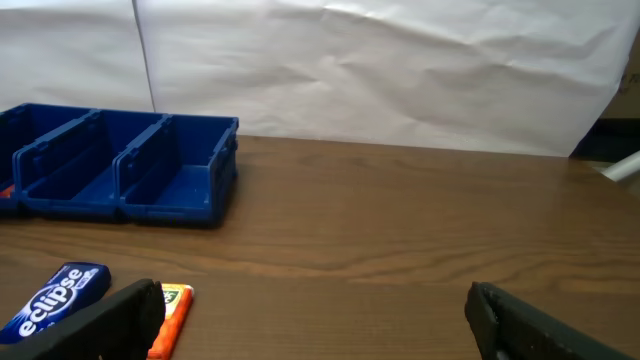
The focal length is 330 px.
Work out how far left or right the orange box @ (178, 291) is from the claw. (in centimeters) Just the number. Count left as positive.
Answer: +12.3
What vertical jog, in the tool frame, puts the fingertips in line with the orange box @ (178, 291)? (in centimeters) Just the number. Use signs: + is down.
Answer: +14.1
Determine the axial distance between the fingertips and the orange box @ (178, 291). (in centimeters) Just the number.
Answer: 12.7
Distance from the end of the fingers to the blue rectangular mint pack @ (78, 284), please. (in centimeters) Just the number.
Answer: 26.6
